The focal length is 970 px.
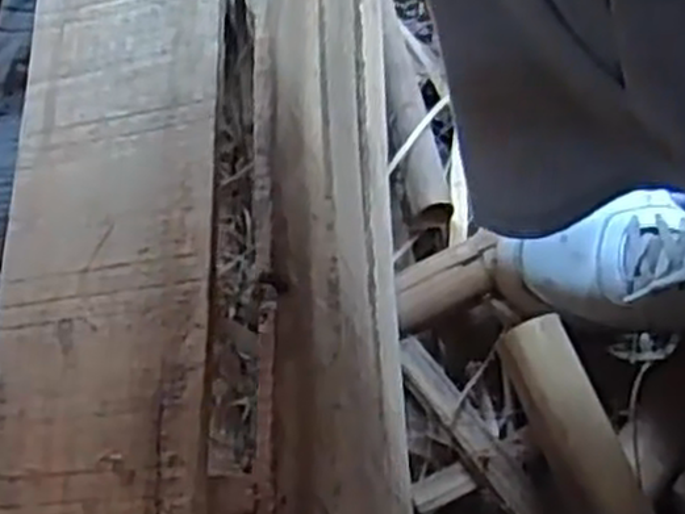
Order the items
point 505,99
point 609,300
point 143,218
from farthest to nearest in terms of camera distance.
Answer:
point 609,300, point 505,99, point 143,218

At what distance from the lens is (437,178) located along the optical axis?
0.784 meters

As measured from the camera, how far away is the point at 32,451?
1.185ft

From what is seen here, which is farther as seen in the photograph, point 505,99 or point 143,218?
point 505,99

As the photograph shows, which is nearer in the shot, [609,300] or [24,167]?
[24,167]

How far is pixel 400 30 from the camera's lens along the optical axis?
871mm

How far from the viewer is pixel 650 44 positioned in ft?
1.108

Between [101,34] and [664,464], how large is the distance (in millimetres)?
447

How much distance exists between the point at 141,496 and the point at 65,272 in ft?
0.326

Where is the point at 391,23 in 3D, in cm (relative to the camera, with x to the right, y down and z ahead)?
(4.3, -20.7, 86.4)

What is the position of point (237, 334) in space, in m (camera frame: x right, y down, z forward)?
(-0.080, 0.058, 0.732)

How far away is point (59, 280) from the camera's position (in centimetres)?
38.9

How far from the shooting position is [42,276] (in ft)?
1.286

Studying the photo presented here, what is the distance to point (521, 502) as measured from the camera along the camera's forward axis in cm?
66.2

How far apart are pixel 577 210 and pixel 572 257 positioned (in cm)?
11.9

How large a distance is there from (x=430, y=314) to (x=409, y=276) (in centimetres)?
3.7

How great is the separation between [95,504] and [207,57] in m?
0.190

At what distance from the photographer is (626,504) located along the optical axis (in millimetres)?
602

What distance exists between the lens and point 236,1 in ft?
3.010

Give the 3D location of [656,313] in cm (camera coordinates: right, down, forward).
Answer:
(20.3, 3.6, 63.5)

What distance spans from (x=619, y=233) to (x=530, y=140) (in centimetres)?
18.7

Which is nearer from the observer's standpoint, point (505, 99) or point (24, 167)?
point (24, 167)

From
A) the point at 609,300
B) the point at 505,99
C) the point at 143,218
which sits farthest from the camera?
the point at 609,300
